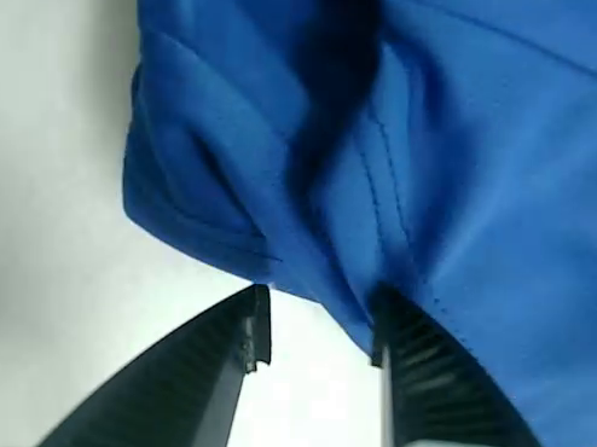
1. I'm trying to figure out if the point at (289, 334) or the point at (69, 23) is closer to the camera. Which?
point at (69, 23)
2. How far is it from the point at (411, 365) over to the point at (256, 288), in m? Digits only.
0.04
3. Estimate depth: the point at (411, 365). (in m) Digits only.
0.10
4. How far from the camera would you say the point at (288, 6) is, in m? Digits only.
0.11
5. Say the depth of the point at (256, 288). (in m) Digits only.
0.13
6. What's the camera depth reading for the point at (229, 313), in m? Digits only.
0.12
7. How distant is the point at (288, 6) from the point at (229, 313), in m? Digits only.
0.07
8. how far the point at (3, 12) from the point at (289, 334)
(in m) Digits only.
0.10
